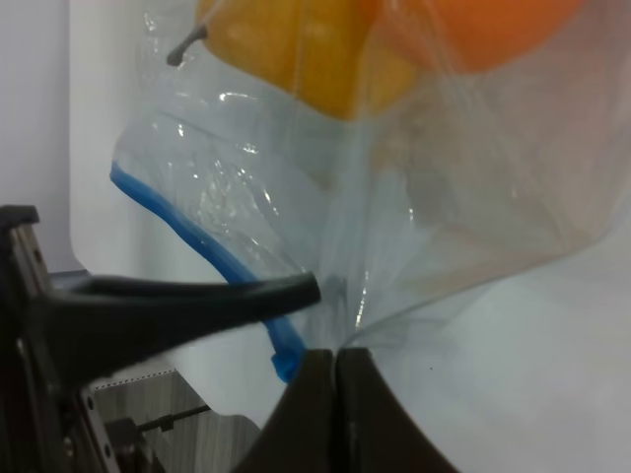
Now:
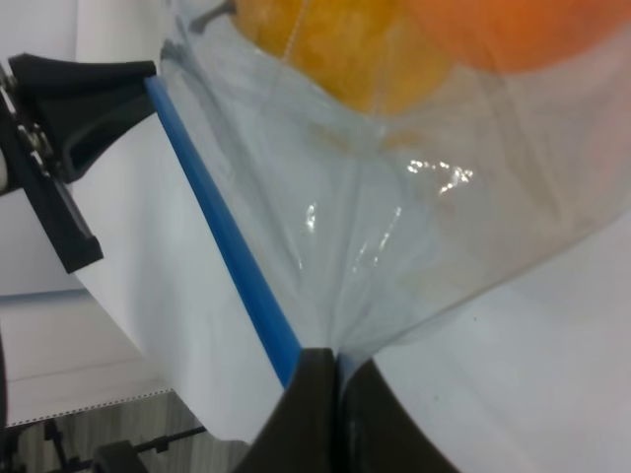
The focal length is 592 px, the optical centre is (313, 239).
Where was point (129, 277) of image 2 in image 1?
[130, 258]
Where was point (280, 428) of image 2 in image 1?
on the gripper
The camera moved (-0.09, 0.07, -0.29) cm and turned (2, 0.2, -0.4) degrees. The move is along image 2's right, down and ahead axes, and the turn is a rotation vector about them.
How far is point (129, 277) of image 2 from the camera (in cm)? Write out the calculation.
Same point in image 1: (130, 258)
Lens distortion: small
Corrected for the turn = (130, 258) rotated by (-2, -0.2, 0.4) degrees = (127, 277)
Disparity in x = 127 − 129 = -2 px, too small to triangulate
Estimated depth ≈ 54.3 cm
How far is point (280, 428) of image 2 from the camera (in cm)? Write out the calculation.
Same point in image 1: it moves with the camera, so can't triangulate
Estimated depth ≈ 8.7 cm
